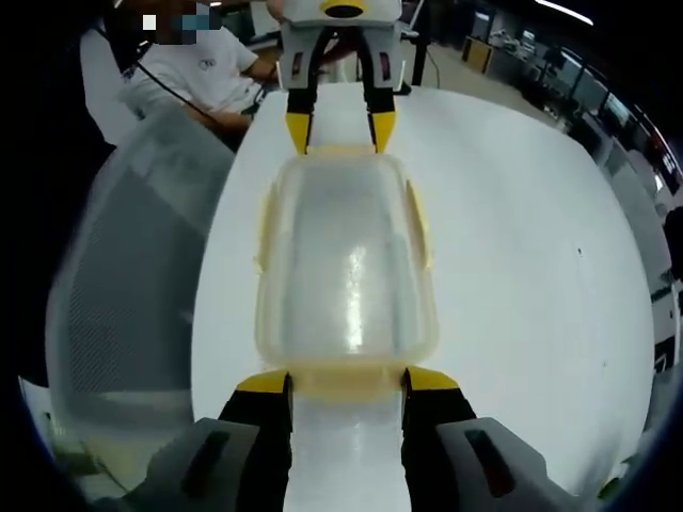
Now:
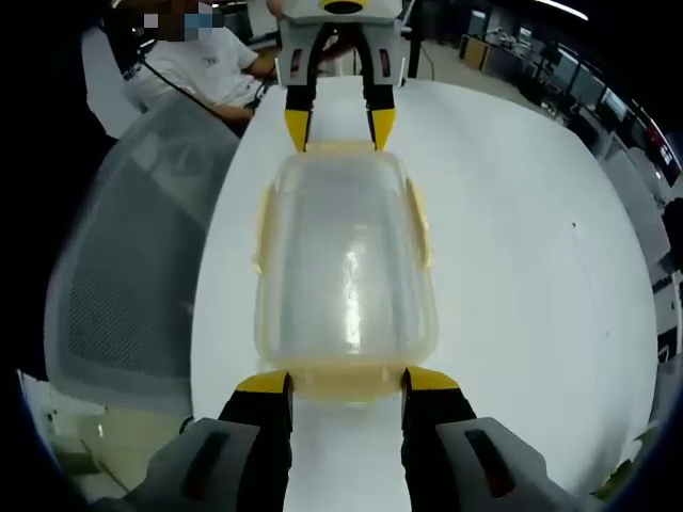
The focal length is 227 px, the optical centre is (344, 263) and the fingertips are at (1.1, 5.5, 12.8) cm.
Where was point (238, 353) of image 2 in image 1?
[238, 355]
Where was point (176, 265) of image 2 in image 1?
[176, 274]
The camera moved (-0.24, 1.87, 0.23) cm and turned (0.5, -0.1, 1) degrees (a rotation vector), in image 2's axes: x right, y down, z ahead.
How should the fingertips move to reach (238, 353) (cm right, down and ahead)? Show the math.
Same point in image 1: (238, 355)
Lens distortion: too large to triangulate
Estimated depth ≈ 19.9 cm
Right of the camera ≈ -10.8 cm
Down from the camera ≈ 9.2 cm
Offset = (right, down, depth) − fingertips = (-10.8, 9.2, 19.9) − (1.1, 5.5, 12.8) = (-11.9, 3.7, 7.1) cm
Between the fingers? no
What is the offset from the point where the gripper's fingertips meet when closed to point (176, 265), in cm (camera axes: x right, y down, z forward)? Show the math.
Same point in image 1: (176, 274)
Lens distortion: too large to triangulate
Estimated depth ≈ 23.2 cm
Right of the camera ≈ -21.5 cm
Down from the camera ≈ 0.2 cm
Offset = (right, down, depth) − fingertips = (-21.5, 0.2, 23.2) − (1.1, 5.5, 12.8) = (-22.6, -5.3, 10.4) cm
Between the fingers? no
